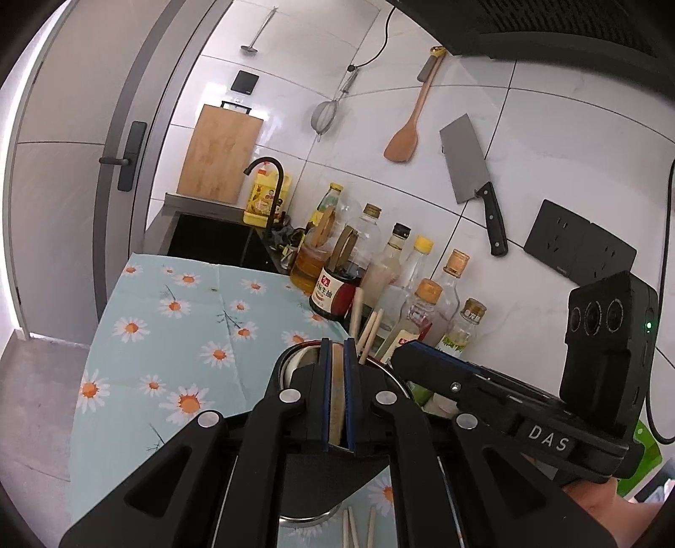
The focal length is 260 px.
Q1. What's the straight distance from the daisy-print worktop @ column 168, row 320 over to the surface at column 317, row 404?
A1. 15.1 in.

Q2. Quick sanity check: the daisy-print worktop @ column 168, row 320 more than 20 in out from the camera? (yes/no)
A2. No.

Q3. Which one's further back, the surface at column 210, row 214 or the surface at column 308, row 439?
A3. The surface at column 210, row 214.

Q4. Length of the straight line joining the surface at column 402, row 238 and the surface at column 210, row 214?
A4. 30.6 in.

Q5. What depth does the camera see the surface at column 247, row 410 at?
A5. 11.0 in.

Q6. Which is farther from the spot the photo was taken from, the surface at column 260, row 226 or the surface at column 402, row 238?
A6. The surface at column 260, row 226.

